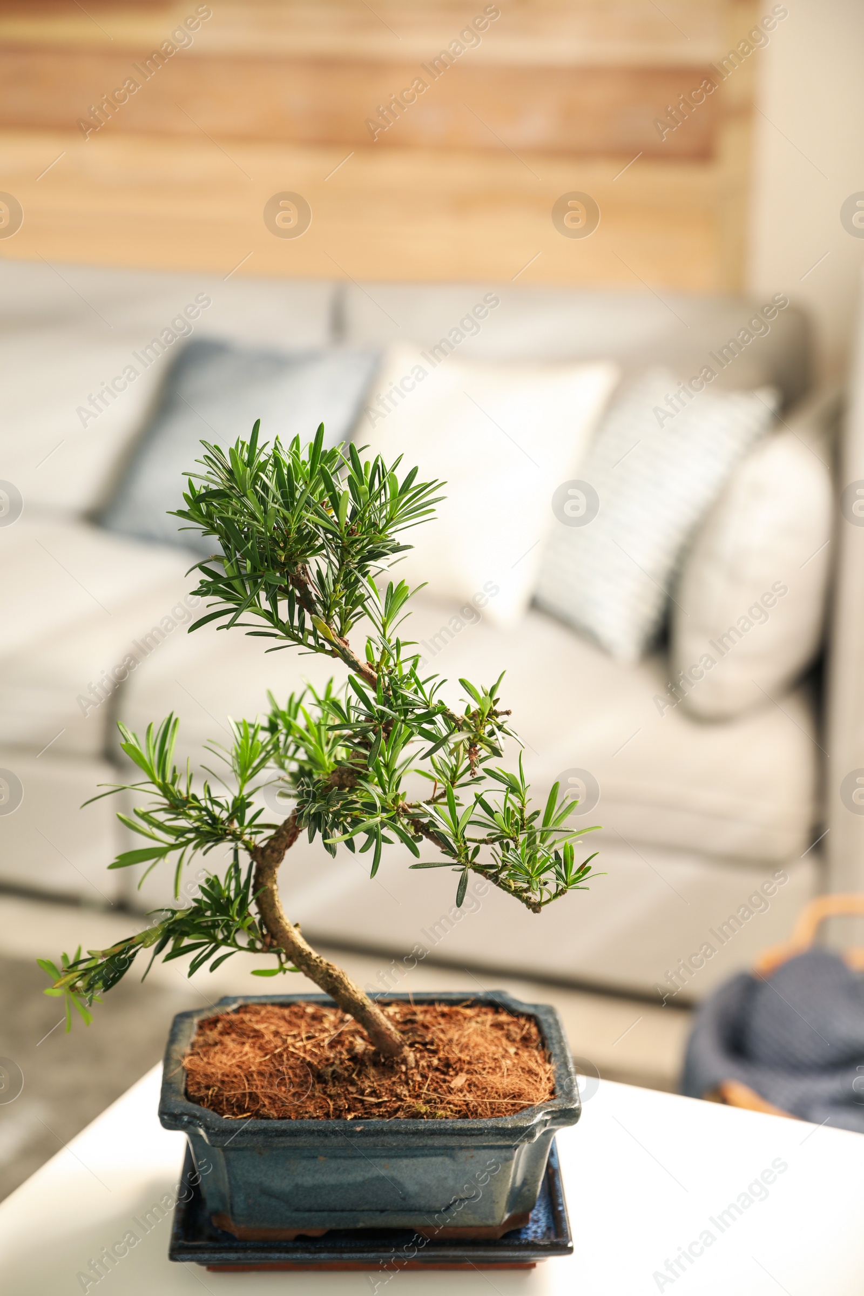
The estimated depth of the surface at [861, 1046] from the camera is one hundred forty-eight centimetres.
From the viewpoint, the gray throw pillow near [224, 416] is farther than the pot rim near [369, 1126] by approximately one hundred twenty-five centimetres.
Ranking the sofa cushion near [549, 722] and the blue glazed ceramic pot by depth, the farther comes out as the sofa cushion.
The depth of the surface at [388, 1110] is ninety-five centimetres.
